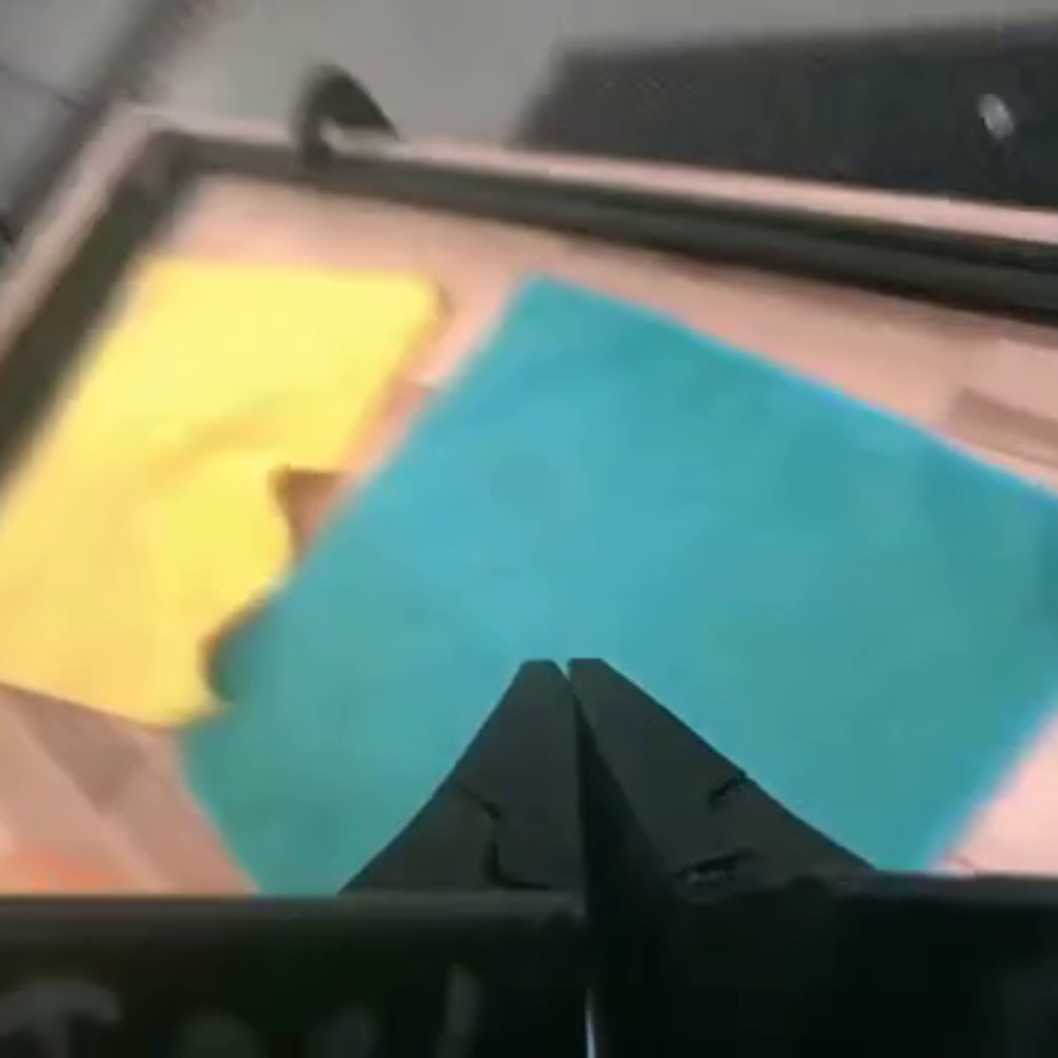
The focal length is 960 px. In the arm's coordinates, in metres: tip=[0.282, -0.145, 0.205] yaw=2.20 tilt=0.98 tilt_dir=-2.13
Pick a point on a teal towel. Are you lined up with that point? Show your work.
Teal towel: at (648, 509)
Where the gripper would land if lowered vertically: (871, 923)
Gap right in the picture: about -0.052 m
Gap up in the picture: about 0.156 m
Picture right, in the arm's axes = (cos(yaw), sin(yaw)) = (cos(2.20), sin(2.20)) = (-0.589, 0.808)
Picture up, in the arm's axes = (-sin(yaw), cos(yaw)) = (-0.808, -0.589)
Move = gap right * picture right + gap up * picture up = -0.052 * (-0.589, 0.808) + 0.156 * (-0.808, -0.589) = (-0.095, -0.134) m
Target = tip + move = (0.282, -0.145) + (-0.095, -0.134) = (0.187, -0.279) m
Distance to move = sqrt((-0.095)^2 + (-0.134)^2) = 0.164 m
Lined up (within 0.02 m)? 0.164 >= 0.02, so no
